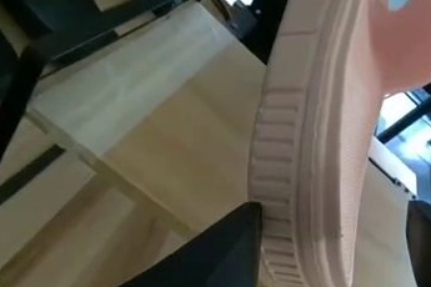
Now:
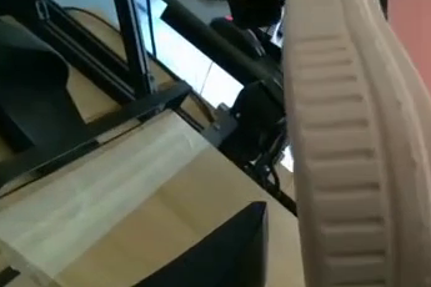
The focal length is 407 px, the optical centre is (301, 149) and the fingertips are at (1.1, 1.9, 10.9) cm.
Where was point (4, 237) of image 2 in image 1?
[49, 117]
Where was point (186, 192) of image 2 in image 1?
[214, 84]
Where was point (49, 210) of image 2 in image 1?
[88, 92]
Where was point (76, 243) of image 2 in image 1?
[118, 126]
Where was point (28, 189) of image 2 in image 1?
[65, 71]
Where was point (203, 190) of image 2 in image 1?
[229, 82]
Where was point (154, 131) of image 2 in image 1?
[179, 21]
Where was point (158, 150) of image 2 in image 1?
[185, 40]
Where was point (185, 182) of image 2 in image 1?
[212, 74]
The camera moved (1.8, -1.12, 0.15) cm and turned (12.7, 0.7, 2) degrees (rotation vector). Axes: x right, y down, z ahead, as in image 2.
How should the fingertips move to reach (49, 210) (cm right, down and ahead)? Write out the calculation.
Same point in image 1: (88, 92)
Lens distortion: small
Corrected for the turn = (88, 92) rotated by (-12.7, -0.7, -2) degrees = (82, 190)
Shift in x = 82 − 49 = 33 px
Pixels from centre = 82 − 301 = -219 px
Depth = (focal length × move right − pixels from centre × move ahead) ÷ shift = (407 × 1.8 − (-219) × 0.15) ÷ 33 = (732.6 − (-32.85)) ÷ 33 = 765.45 ÷ 33 = 23.2 cm
Right of the camera = (x − centre x) × depth ÷ focal length = (49 − 301) × 23.2 ÷ 407 = -14.4 cm
Down from the camera = (y − centre y) × depth ÷ focal length = (210 − 149) × 23.2 ÷ 407 = 3.5 cm
From the fingertips = (right, down, depth) − fingertips = (-14.4, 3.5, 23.2) − (1.1, 1.9, 10.9) = (-15.5, 1.6, 12.3) cm
Between the fingers? no
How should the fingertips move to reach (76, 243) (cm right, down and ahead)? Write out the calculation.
Same point in image 1: (118, 126)
Lens distortion: small
Corrected for the turn = (118, 126) rotated by (-12.7, -0.7, -2) degrees = (110, 224)
Shift in x = 110 − 76 = 34 px
Pixels from centre = 110 − 301 = -191 px
Depth = (focal length × move right − pixels from centre × move ahead) ÷ shift = (407 × 1.8 − (-191) × 0.15) ÷ 34 = (732.6 − (-28.65)) ÷ 34 = 761.25 ÷ 34 = 22.4 cm
Right of the camera ≈ -12.5 cm
Down from the camera ≈ 5.3 cm
From the fingertips = (right, down, depth) − fingertips = (-12.5, 5.3, 22.4) − (1.1, 1.9, 10.9) = (-13.6, 3.4, 11.5) cm
Between the fingers? no
